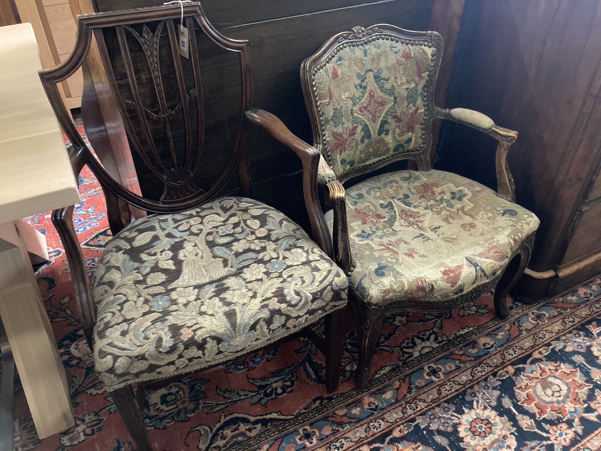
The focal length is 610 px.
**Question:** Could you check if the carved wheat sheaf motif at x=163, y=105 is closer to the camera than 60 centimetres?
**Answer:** nope

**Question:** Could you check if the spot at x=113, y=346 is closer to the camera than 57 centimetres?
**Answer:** nope

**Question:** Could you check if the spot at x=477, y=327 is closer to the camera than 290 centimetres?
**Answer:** yep

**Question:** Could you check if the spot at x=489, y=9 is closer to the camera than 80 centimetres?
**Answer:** nope

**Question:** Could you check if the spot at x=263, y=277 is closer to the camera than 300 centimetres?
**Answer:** yep

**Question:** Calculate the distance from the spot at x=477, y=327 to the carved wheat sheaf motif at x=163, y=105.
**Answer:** The real-world distance between the spot at x=477, y=327 and the carved wheat sheaf motif at x=163, y=105 is approximately 1063 millimetres.

